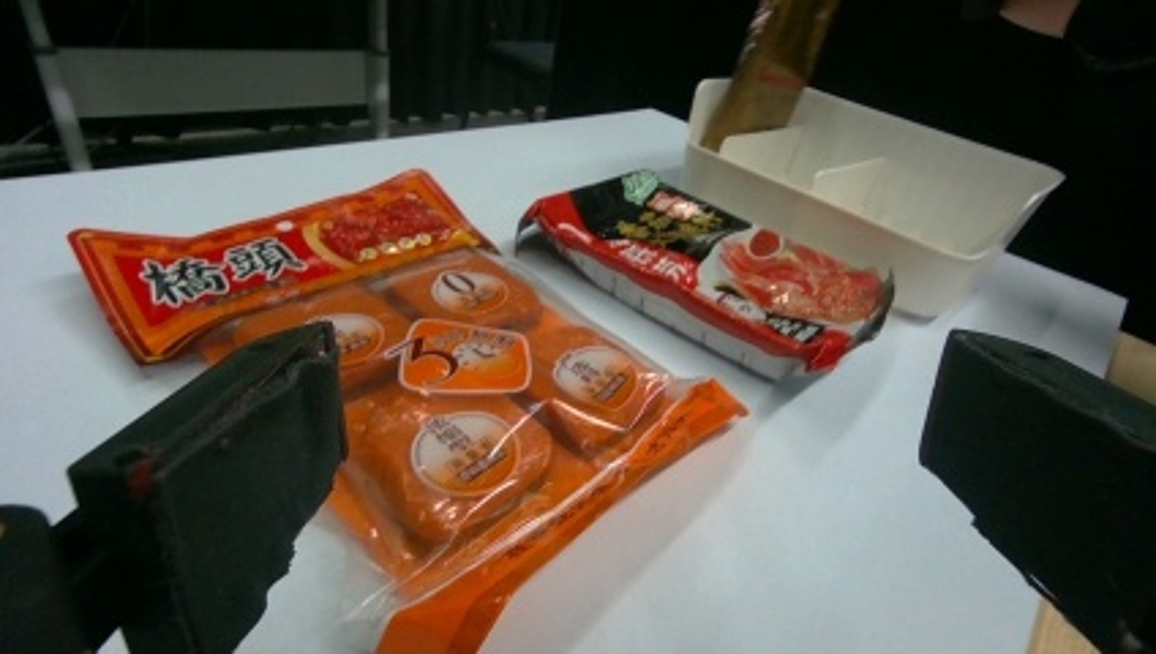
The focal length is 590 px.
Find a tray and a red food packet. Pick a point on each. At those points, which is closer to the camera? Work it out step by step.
Tray: pixel (1012, 170), depth ≈ 42.1 cm
Red food packet: pixel (723, 273), depth ≈ 33.4 cm
Compare the depths: 33.4 < 42.1
Closer: red food packet
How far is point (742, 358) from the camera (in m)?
0.30
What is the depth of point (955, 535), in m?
0.24
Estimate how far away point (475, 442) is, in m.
0.20
